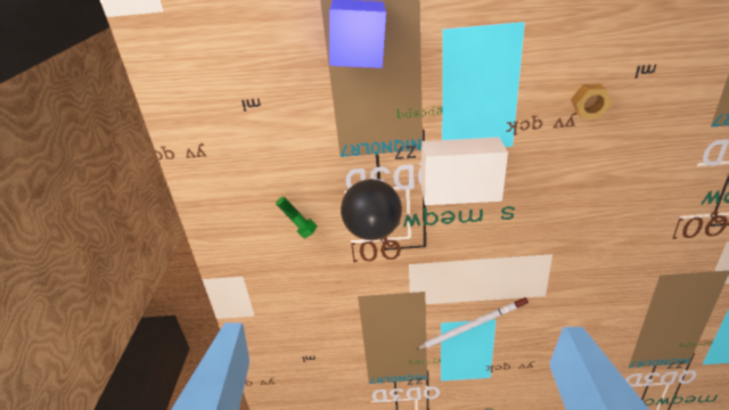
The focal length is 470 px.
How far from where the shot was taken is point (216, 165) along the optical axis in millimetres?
438

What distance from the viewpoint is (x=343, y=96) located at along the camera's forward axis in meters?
0.403

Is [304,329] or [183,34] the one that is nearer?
[183,34]

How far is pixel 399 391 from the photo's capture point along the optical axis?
2.051ft

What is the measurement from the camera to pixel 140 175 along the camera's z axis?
1.026 metres

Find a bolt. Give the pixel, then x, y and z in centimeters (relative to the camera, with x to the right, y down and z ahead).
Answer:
(296, 218), at (-6.5, 1.3, 45.3)

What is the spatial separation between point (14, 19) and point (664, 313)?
74.7 centimetres

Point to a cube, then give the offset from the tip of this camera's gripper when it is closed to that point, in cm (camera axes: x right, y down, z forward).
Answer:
[357,33], offset (-1.3, -15.2, 23.7)

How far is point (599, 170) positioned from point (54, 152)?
0.789 meters

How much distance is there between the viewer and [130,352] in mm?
1542

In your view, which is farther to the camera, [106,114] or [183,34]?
[106,114]

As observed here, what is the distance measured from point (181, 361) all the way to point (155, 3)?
62.59 inches

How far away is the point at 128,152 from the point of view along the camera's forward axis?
98.2cm

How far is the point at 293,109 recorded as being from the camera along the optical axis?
16.09 inches

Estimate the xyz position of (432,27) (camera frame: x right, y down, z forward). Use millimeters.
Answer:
(54, -140, 373)

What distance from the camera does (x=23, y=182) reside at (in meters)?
0.687

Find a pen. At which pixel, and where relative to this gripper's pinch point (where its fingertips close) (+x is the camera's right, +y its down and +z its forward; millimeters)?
(475, 322), offset (121, 108, 447)

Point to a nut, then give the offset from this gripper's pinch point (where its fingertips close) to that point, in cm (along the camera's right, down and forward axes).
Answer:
(597, 106), offset (19.2, -11.4, 30.4)

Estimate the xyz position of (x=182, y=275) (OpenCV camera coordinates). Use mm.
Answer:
(-608, 235, 1573)

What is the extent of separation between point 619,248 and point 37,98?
0.838m

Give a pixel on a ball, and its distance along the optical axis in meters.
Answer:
[370, 210], 0.404 meters

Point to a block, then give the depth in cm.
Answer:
(463, 171), 40.9 cm

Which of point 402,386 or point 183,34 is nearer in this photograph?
point 183,34
